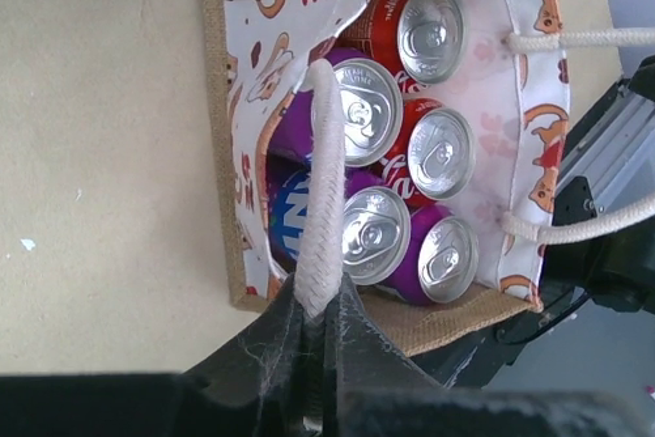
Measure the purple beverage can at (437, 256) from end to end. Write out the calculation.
Physical span ≈ 5.8 cm
Edge pixels: (418, 304), (455, 216)
Apparent span = √((455 - 418)² + (304 - 216)²) = 95 px
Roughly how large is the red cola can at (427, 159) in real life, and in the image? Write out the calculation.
Physical span ≈ 5.9 cm
Edge pixels: (407, 203), (451, 111)
Apparent span = √((451 - 407)² + (203 - 111)²) = 102 px
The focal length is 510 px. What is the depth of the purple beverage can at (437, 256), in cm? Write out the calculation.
Distance from the camera = focal length · physical span / apparent span = 510 · 5.8 / 95 = 31.1 cm
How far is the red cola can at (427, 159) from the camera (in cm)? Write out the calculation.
Distance from the camera = focal length · physical span / apparent span = 510 · 5.9 / 102 = 29.5 cm
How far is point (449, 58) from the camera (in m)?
0.29
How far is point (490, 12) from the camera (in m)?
0.28
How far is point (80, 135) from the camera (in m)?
0.29
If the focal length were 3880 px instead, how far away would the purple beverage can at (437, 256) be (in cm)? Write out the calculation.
Distance from the camera = focal length · physical span / apparent span = 3880 · 5.8 / 95 = 236.9 cm
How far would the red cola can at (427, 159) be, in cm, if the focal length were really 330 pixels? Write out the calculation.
Distance from the camera = focal length · physical span / apparent span = 330 · 5.9 / 102 = 19.1 cm
